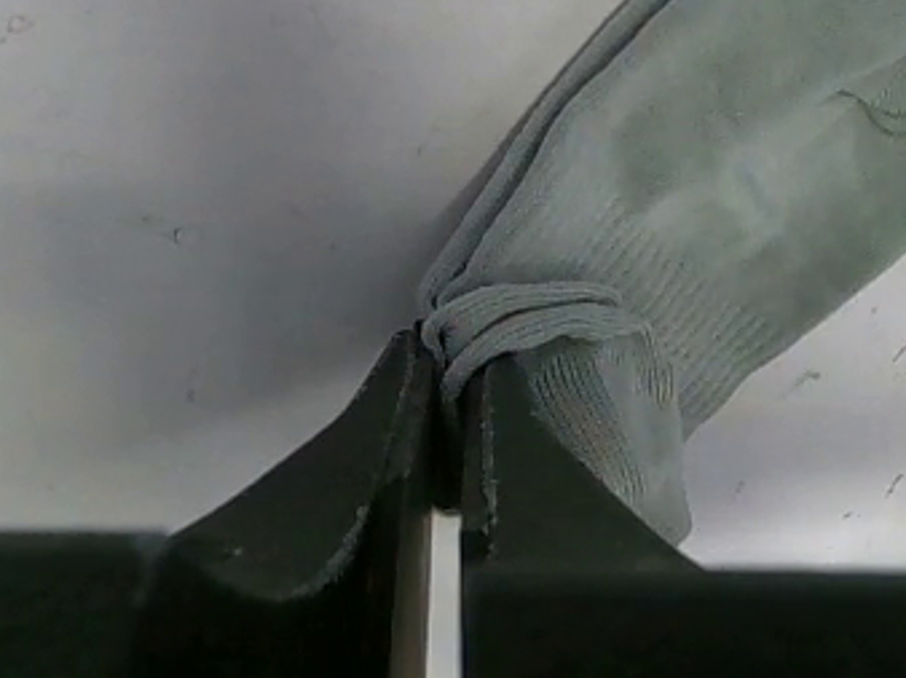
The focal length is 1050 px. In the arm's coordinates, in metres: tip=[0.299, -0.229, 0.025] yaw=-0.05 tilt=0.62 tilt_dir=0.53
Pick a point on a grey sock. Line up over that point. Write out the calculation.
Grey sock: at (773, 175)
Where the gripper would land: (418, 310)
Offset right in the picture ~ 0.064 m
Offset up in the picture ~ 0.010 m
Picture right, in the arm's axes = (cos(yaw), sin(yaw)) = (cos(-0.05), sin(-0.05)) = (0.999, -0.050)
Picture up, in the arm's axes = (-sin(yaw), cos(yaw)) = (0.050, 0.999)
Move = offset right * picture right + offset up * picture up = 0.064 * (0.999, -0.050) + 0.010 * (0.050, 0.999) = (0.064, 0.007) m
Goal = tip + move = (0.299, -0.229) + (0.064, 0.007) = (0.363, -0.222) m
Distance to move = sqrt(0.064**2 + 0.007**2) = 0.064 m
Lined up before moving (within 0.02 m)? 0.064 >= 0.02, so no
